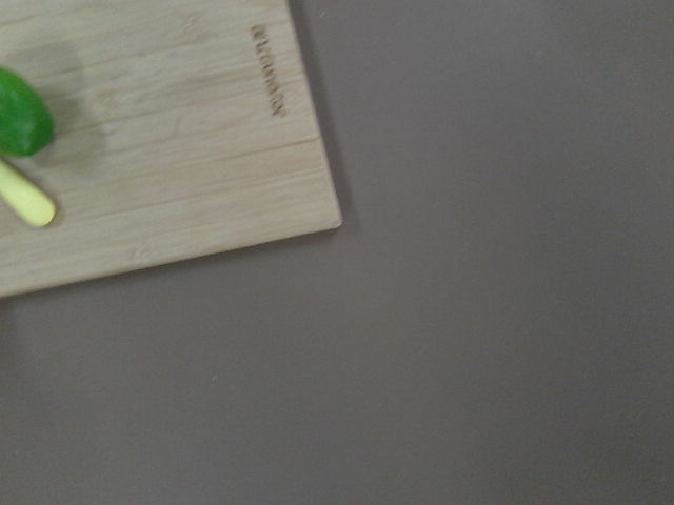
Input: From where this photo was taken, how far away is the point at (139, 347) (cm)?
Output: The point at (139, 347) sits about 35.7 centimetres away.
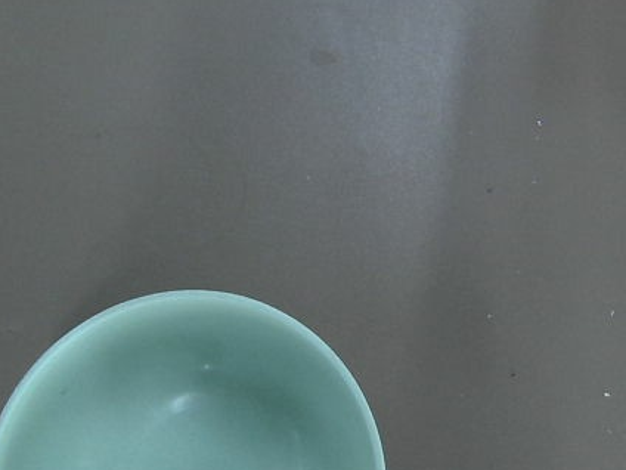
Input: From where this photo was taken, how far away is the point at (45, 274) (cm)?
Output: The point at (45, 274) sits about 29.9 centimetres away.
